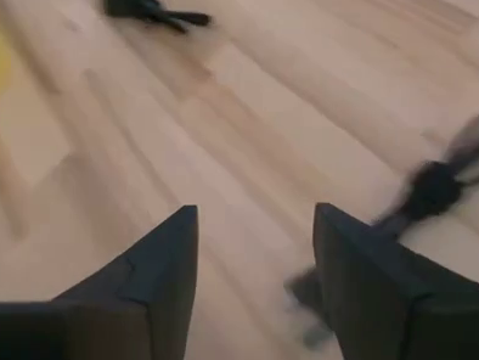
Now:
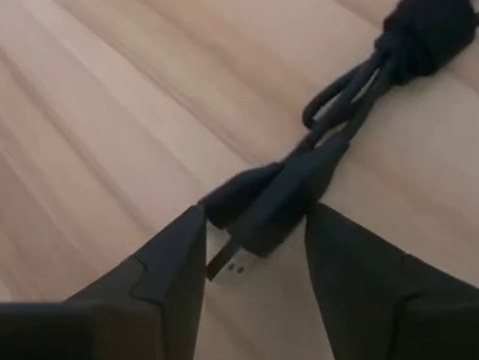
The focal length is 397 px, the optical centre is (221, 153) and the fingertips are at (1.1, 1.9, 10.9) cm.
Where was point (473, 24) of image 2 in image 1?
[458, 188]
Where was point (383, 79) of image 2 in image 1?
[404, 215]
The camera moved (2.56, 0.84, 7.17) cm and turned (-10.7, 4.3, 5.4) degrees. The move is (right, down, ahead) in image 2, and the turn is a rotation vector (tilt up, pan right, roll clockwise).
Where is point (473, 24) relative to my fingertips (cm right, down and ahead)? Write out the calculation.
In image 1: (458, 188)
Lens distortion: small
Corrected for the turn = (458, 188) rotated by (10.7, -4.3, -5.4) degrees = (419, 93)
Parallax in y = 93 − 24 = 69 px
Pixels from centre = 93 − 153 = -60 px
Depth = (focal length × move down − pixels from centre × move ahead) ÷ parallax = (397 × 0.84 − (-60) × 7.17) ÷ 69 = (333.48 − (-430.2)) ÷ 69 = 763.68 ÷ 69 = 11.1 cm
Right of the camera = (x − centre x) × depth ÷ focal length = (473 − 221) × 11.1 ÷ 397 = 7.0 cm
Down from the camera = (y − centre y) × depth ÷ focal length = (24 − 153) × 11.1 ÷ 397 = -3.6 cm
From the fingertips = (right, down, depth) − fingertips = (7.0, -3.6, 11.1) − (1.1, 1.9, 10.9) = (5.9, -5.5, 0.2) cm
Between the fingers? no
